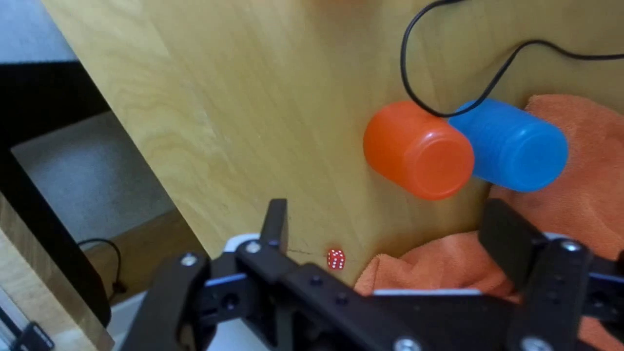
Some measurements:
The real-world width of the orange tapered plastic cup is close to sixty-two millimetres.
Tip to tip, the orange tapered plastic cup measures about one hundred two millimetres.
